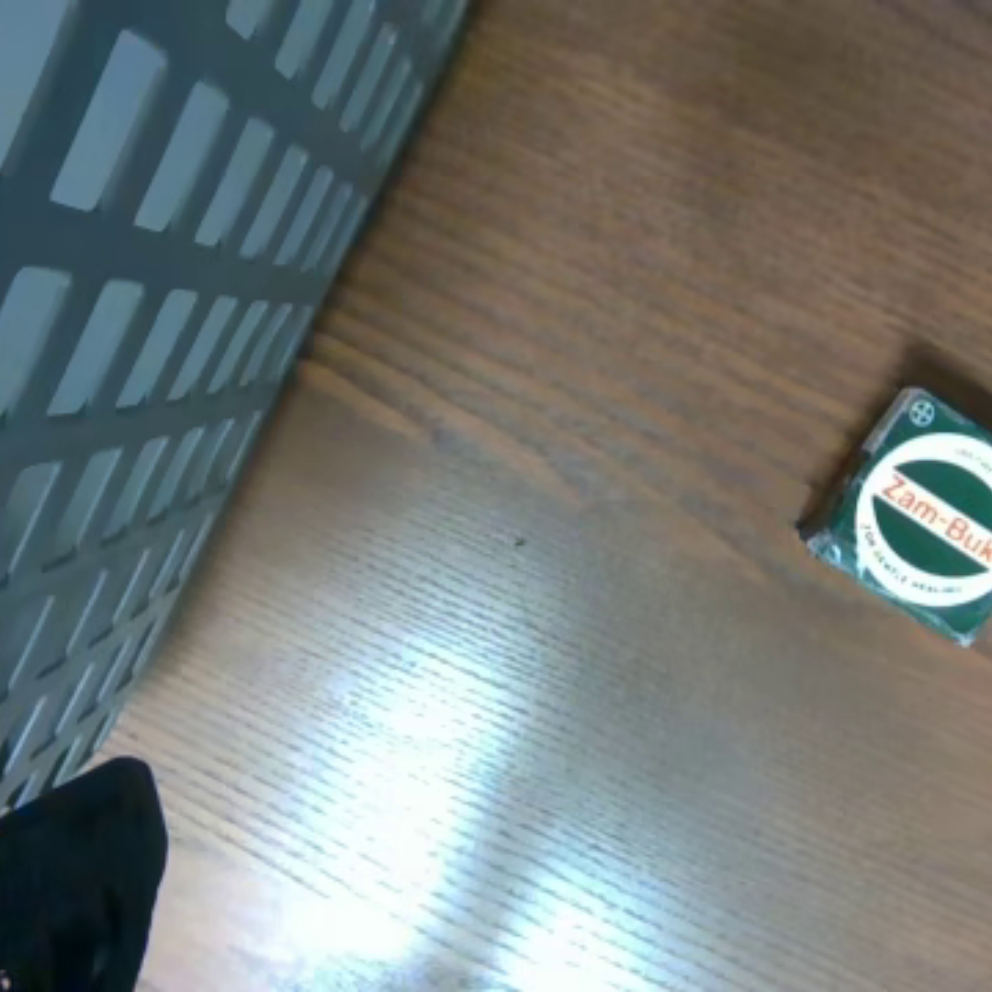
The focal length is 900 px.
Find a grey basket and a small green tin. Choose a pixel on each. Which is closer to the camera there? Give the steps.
Grey basket: pixel (37, 191), depth: about 12.3 cm
Small green tin: pixel (943, 511), depth: about 28.8 cm
Depths: 12.3 < 28.8
Closer: grey basket
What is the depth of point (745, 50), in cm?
30.2
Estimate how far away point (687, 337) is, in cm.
31.4
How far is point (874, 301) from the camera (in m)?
0.308
